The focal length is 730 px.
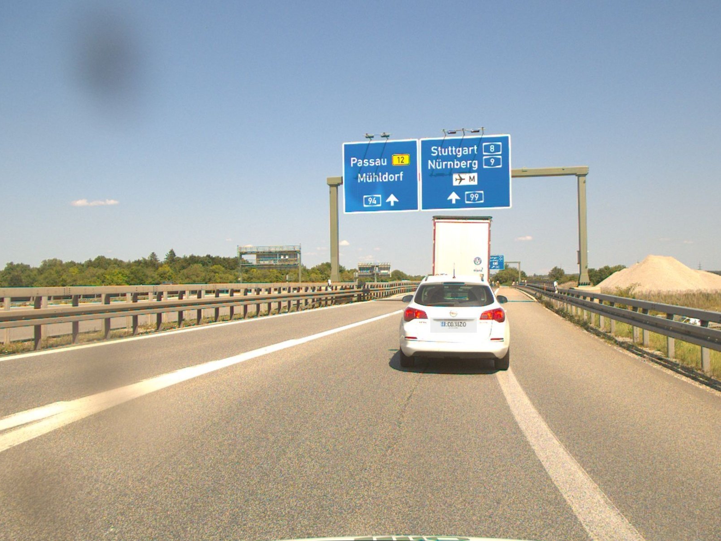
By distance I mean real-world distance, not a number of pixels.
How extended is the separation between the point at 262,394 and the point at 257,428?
1.98 m

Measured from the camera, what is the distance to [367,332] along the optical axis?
63.6 feet

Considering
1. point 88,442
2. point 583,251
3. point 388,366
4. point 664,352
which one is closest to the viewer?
point 88,442

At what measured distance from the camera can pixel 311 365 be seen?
1203cm

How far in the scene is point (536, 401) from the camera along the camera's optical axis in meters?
8.93

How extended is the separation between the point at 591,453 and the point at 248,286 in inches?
848

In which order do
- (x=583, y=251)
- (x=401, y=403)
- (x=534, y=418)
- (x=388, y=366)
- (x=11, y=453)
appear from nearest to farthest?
(x=11, y=453), (x=534, y=418), (x=401, y=403), (x=388, y=366), (x=583, y=251)

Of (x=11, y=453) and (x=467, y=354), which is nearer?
(x=11, y=453)

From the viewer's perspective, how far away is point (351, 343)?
636 inches

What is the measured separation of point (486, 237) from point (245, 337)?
17.0 meters

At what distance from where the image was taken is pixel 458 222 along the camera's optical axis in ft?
106

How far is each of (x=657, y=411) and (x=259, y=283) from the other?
20.9m

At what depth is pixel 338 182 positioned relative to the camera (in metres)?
44.0

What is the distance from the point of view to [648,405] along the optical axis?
867 centimetres

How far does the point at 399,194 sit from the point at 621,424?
118 feet

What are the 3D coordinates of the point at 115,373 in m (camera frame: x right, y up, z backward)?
(-3.64, -1.46, -10.87)

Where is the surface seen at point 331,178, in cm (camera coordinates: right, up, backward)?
(-175, 534, -4422)

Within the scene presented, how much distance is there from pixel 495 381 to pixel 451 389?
997 mm

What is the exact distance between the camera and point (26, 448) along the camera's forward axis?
6.52m

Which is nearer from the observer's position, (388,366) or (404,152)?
(388,366)

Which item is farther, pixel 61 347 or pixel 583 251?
pixel 583 251

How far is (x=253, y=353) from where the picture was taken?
45.3 ft

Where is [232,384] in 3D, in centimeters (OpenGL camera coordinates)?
(-172, -146, -984)
